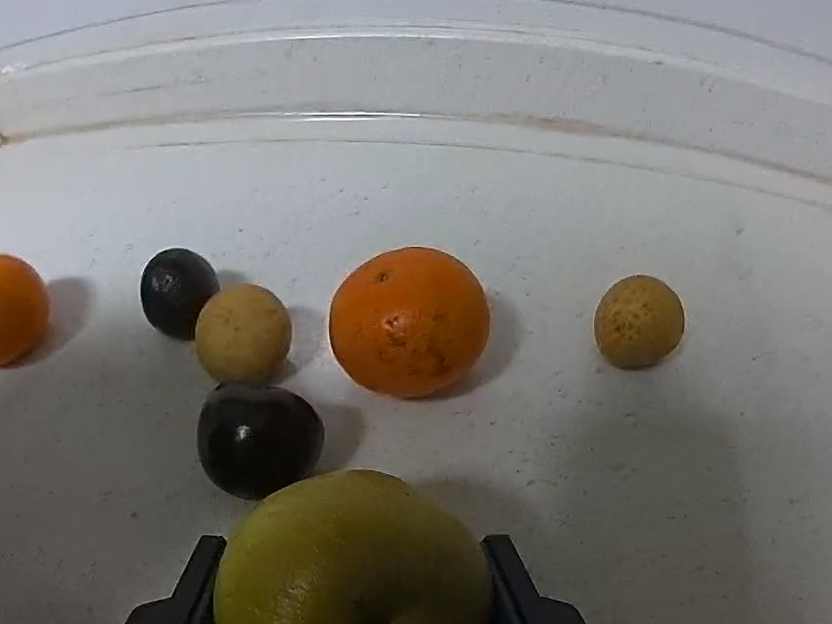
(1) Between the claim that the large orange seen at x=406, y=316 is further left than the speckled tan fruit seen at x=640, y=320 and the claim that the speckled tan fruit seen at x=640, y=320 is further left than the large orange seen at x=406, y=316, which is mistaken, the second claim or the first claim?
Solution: the second claim
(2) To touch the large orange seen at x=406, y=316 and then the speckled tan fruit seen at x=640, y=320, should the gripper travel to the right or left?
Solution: right
